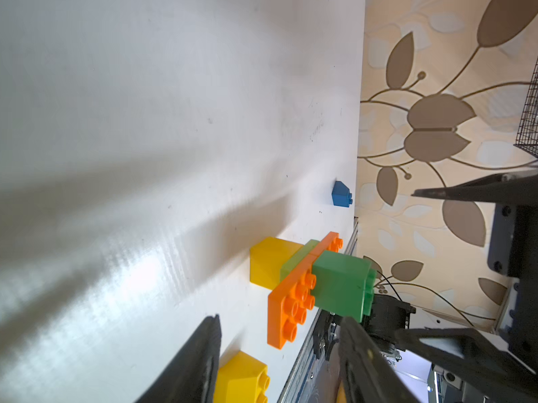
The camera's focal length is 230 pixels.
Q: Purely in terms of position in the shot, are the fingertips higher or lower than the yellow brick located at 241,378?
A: higher
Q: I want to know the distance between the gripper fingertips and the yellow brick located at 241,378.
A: roughly 4.4 inches
